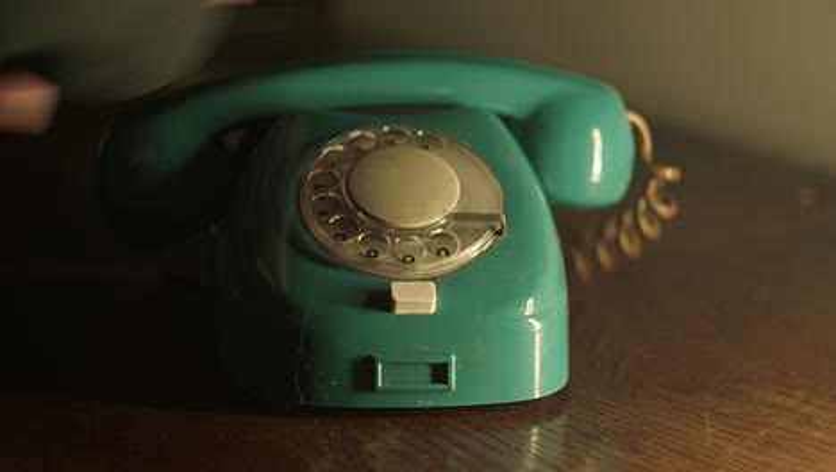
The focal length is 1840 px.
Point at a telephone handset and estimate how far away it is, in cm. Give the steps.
Location: (379, 219)
Endpoints: (106, 208), (647, 219)
Apparent size = sqrt((647 - 106)^2 + (219 - 208)^2) = 541 px
True size: about 21.4 cm
Distance from the camera = focal length * true size / apparent size = 1840 * 21.4 / 541 = 72.8 cm
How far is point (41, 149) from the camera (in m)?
0.962
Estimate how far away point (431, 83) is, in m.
0.791
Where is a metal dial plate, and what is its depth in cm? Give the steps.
Location: (409, 185)
Endpoints: (300, 188), (504, 217)
Apparent size = sqrt((504 - 300)^2 + (217 - 188)^2) = 206 px
True size: about 8.1 cm
Distance from the camera = focal length * true size / apparent size = 1840 * 8.1 / 206 = 72.3 cm
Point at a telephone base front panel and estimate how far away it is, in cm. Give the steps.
Location: (358, 310)
Endpoints: (222, 274), (565, 310)
Apparent size = sqrt((565 - 222)^2 + (310 - 274)^2) = 345 px
True size: about 12.9 cm
Distance from the camera = focal length * true size / apparent size = 1840 * 12.9 / 345 = 68.8 cm
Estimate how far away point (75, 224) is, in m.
0.864
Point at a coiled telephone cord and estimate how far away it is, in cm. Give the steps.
Location: (629, 219)
Endpoints: (590, 281), (660, 165)
Apparent size = sqrt((660 - 590)^2 + (281 - 165)^2) = 135 px
True size: about 6.5 cm
Distance from the camera = focal length * true size / apparent size = 1840 * 6.5 / 135 = 88.6 cm
